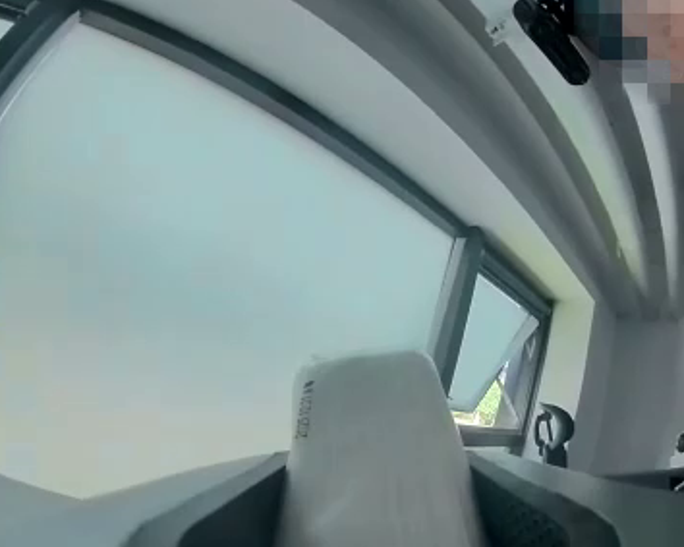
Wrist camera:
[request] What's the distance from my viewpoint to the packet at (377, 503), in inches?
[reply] 2.9
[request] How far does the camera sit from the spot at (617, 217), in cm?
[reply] 96.5
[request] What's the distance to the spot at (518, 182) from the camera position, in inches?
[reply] 36.6
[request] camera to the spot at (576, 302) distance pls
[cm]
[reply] 141.9
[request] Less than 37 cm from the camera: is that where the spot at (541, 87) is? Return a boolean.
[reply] False
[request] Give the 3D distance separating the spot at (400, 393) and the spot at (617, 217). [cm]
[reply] 149.6
